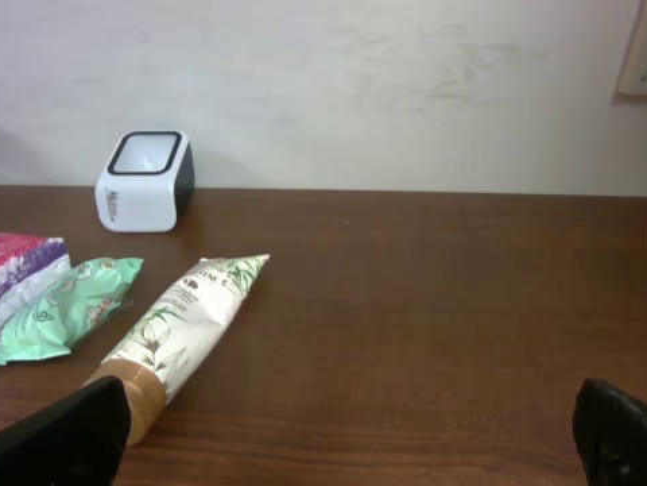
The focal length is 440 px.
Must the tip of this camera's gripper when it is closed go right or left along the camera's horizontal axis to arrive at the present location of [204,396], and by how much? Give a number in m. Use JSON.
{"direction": "left", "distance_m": 0.089}

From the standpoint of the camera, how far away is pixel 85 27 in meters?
0.554

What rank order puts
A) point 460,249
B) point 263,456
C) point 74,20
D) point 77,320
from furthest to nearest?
point 74,20 → point 460,249 → point 77,320 → point 263,456

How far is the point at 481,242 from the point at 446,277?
0.093 metres

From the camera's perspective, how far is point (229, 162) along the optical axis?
24.80 inches

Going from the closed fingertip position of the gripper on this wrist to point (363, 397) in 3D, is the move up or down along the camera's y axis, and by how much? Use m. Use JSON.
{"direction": "down", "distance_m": 0.075}

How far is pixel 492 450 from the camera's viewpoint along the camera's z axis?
10.62 inches

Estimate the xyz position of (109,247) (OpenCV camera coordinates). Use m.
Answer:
(-0.238, 0.005, 0.500)

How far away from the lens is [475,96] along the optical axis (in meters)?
0.562

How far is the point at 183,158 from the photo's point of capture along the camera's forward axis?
54.6cm

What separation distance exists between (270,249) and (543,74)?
0.410 meters

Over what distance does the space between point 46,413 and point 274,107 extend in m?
0.551

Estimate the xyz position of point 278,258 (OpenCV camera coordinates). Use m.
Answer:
(-0.048, 0.017, 0.476)

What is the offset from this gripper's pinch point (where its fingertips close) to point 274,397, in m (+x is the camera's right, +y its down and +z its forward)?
(-0.039, 0.075, 0.218)

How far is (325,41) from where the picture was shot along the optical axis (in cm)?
54.1

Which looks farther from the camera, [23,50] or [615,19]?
[23,50]

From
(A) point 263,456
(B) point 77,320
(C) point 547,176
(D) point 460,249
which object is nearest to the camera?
(A) point 263,456

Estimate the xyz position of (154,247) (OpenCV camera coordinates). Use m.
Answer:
(-0.188, 0.005, 0.498)

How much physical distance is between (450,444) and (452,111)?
43.5cm

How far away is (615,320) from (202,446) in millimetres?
353

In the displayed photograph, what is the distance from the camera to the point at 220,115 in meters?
0.597

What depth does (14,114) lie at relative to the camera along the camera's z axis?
0.617 meters

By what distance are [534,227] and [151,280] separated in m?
0.444

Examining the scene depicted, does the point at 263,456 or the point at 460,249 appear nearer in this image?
the point at 263,456

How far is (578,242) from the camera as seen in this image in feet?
1.627

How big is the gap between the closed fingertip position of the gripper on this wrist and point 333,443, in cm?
20.6

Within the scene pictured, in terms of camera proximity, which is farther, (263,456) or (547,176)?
(547,176)
